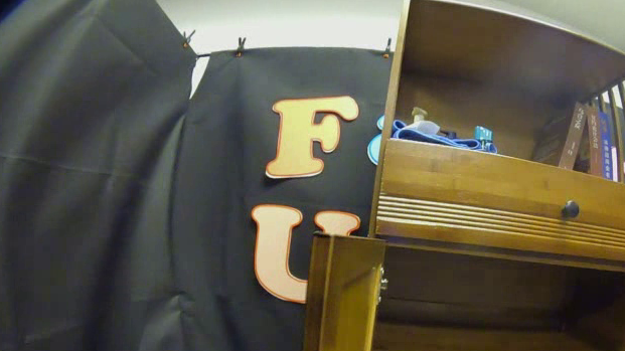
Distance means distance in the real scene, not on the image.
Estimate the distance that separates the spot at pixel 402,104 and the spot at pixel 564,81.

48.6 cm

Is the gap between the camera and the spot at pixel 402,104 smaller than 180 cm? (yes/no)

yes

Now determine: the spot at pixel 450,86 or the spot at pixel 398,178, which is farther from the camera?

the spot at pixel 450,86

How far off is the spot at pixel 419,8 from whoever took this picture?

62.6 cm

